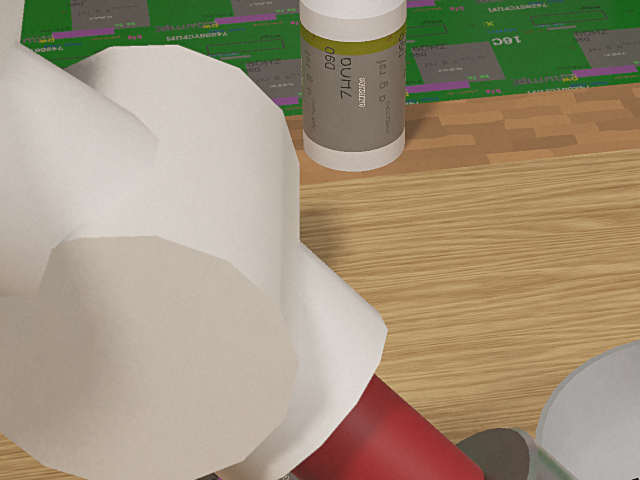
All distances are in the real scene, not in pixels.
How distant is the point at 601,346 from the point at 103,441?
515 mm

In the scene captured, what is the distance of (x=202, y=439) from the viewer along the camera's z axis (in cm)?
51.5

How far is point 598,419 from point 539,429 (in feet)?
0.23

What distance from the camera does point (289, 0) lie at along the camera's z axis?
2681mm

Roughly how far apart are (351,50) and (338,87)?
2.9 cm

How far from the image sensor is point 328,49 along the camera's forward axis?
1.08 m

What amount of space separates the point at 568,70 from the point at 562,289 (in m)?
1.52

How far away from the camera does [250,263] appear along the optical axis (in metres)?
0.49

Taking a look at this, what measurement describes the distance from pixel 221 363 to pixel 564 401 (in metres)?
0.35

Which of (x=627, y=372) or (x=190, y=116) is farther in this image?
(x=627, y=372)

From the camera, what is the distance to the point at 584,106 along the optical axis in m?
1.19

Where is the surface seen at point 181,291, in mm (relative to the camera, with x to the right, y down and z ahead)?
(-38, 14, 482)

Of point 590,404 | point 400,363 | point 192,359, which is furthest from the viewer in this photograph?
point 400,363

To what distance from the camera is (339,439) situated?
54.3 centimetres

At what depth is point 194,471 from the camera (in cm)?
52.2

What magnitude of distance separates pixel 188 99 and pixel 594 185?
0.62 metres

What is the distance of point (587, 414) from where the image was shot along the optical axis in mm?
840

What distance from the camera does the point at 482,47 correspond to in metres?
2.56

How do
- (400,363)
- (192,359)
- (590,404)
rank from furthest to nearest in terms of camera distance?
(400,363) → (590,404) → (192,359)

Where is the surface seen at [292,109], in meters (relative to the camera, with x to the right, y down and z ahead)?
(-0.038, -0.181, 2.427)

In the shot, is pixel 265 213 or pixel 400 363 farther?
pixel 400 363

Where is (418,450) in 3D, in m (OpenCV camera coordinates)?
(0.031, 0.067, 0.555)
